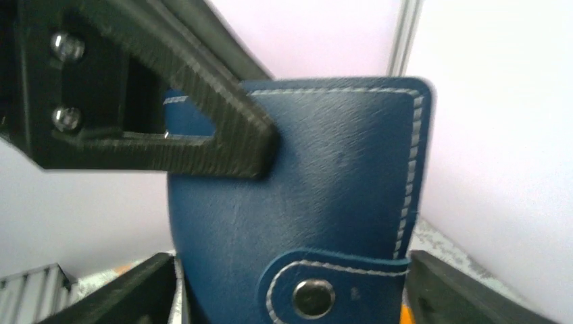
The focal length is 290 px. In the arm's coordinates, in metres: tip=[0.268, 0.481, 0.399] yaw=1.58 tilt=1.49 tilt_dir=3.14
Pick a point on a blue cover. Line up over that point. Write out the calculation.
Blue cover: pixel (327, 214)
Going straight down, the gripper lands at: (293, 267)
Offset right in the picture: about 0.007 m
Offset up in the picture: about -0.010 m, after correcting for the viewing angle (in raw pixels, the point is above the landing spot)
Picture right, in the arm's axes = (cos(yaw), sin(yaw)) = (cos(1.58), sin(1.58)) = (-0.009, 1.000)
Picture up, in the arm's axes = (-sin(yaw), cos(yaw)) = (-1.000, -0.009)
Move = offset right * picture right + offset up * picture up = 0.007 * (-0.009, 1.000) + (-0.010) * (-1.000, -0.009) = (0.010, 0.007) m
New position = tip + move = (0.268, 0.481) + (0.010, 0.007) = (0.278, 0.488) m
Length of the move = sqrt(0.010^2 + 0.007^2) = 0.012 m
Lined up before the move (within 0.02 m)? 0.012 < 0.02, so yes
